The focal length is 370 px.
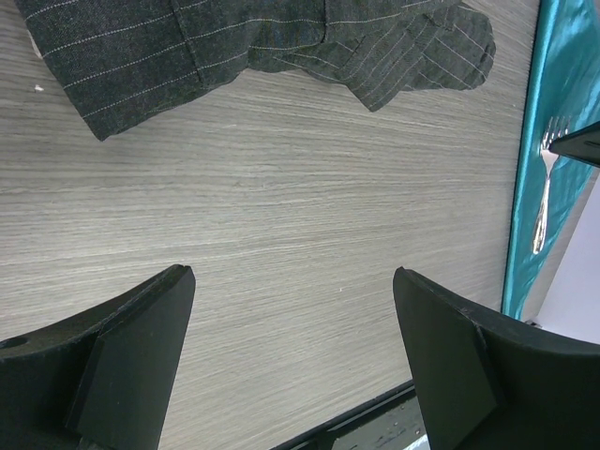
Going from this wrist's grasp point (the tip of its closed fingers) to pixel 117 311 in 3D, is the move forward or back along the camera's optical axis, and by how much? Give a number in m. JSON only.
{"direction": "back", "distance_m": 0.057}

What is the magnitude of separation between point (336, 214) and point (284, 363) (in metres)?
0.143

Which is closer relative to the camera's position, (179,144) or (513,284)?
(179,144)

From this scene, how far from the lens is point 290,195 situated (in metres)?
0.267

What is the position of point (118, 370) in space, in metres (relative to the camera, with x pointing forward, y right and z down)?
(0.086, -0.043, 0.034)

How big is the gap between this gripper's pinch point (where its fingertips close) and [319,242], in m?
0.154

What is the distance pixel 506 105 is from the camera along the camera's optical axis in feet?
1.309

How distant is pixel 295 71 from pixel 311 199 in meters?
0.091

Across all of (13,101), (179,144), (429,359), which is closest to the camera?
(429,359)

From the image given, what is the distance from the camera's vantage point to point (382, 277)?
1.229 ft

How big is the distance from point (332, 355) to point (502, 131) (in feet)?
1.025

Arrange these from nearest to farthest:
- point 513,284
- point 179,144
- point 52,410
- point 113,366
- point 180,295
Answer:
1. point 52,410
2. point 113,366
3. point 180,295
4. point 179,144
5. point 513,284

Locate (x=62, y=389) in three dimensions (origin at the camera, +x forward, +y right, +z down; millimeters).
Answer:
(65, -43, 29)

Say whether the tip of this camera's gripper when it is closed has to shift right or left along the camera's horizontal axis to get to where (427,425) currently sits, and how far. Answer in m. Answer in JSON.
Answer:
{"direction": "right", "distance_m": 0.042}

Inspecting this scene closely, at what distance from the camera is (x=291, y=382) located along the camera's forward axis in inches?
13.68

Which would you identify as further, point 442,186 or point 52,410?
point 442,186

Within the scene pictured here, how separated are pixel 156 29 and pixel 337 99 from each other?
0.148m

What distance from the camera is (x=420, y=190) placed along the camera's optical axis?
0.361 metres

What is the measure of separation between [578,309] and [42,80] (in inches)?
36.96

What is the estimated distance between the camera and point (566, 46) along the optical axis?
1.381 ft

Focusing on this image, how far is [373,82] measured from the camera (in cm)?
21.8

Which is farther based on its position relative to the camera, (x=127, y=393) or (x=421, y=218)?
(x=421, y=218)

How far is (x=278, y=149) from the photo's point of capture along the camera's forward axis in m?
0.247

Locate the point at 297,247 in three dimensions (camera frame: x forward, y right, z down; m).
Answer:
(0.291, -0.003, 0.016)

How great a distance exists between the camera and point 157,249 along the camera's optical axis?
222mm

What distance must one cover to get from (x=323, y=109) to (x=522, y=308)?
0.638m

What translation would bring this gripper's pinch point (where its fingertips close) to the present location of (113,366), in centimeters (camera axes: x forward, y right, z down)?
(-6.6, -4.0, 1.4)
